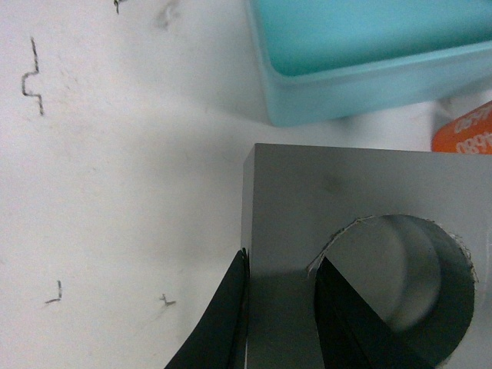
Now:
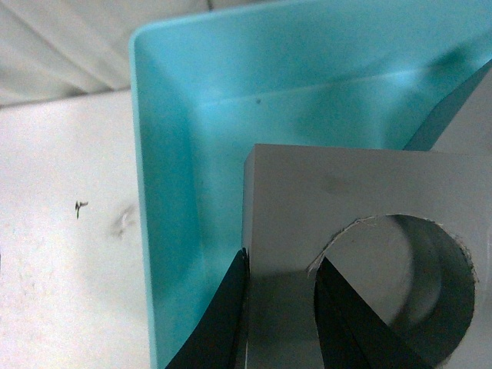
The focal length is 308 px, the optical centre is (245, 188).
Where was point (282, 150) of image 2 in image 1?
moved
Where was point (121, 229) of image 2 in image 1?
[166, 21]
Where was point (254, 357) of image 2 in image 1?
on the gripper
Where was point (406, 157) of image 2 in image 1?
moved
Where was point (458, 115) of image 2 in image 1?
out of view
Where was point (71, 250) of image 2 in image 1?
[113, 44]
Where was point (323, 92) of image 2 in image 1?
out of view
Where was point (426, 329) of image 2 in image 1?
on the gripper
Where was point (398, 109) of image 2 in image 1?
out of view
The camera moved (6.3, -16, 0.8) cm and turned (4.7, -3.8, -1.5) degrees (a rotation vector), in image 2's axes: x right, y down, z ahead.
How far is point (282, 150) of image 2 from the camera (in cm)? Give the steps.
Same point in image 1: it moved, so can't triangulate
Depth by eye ≈ 8.9 cm
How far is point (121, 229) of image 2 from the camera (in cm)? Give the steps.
Same point in image 1: (166, 21)
Lens distortion: small
With the camera's turn undone = (166, 21) rotated by (-4.7, 3.8, 1.5) degrees = (194, 53)
Shift in y = 53 - 229 = -176 px
Pixels from centre = 53 - 188 = -135 px
Depth = (focal length × move down - pixels from centre × move ahead) / shift = (308 × (-16) - (-135) × 0.8) / (-176) = (-4928 - (-108)) / (-176) = -4820 / (-176) = 27.4 cm
